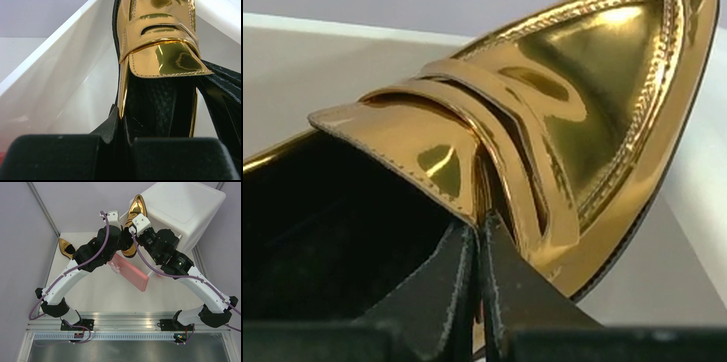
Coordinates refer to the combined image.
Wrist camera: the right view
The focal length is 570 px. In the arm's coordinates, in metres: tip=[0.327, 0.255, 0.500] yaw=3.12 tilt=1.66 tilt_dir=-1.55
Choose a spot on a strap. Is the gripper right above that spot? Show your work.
Strap: pixel (518, 168)
Spot straight below the gripper: (475, 224)
Error right in the image ≈ 0.003 m
Error up in the image ≈ 0.006 m
Image right, in the arm's axes = (cos(yaw), sin(yaw)) = (cos(3.12), sin(3.12)) = (-1.000, 0.022)
Image up, in the arm's axes = (-sin(yaw), cos(yaw)) = (-0.022, -1.000)
Move = error right * image right + error up * image up = 0.003 * (-1.000, 0.022) + 0.006 * (-0.022, -1.000) = (-0.003, -0.006) m
New position = tip + move = (0.327, 0.255) + (-0.003, -0.006) = (0.324, 0.249) m
Length of the move = sqrt((-0.003)^2 + (-0.006)^2) = 0.007 m
Lined up (within 0.02 m)? 0.007 < 0.02, so yes
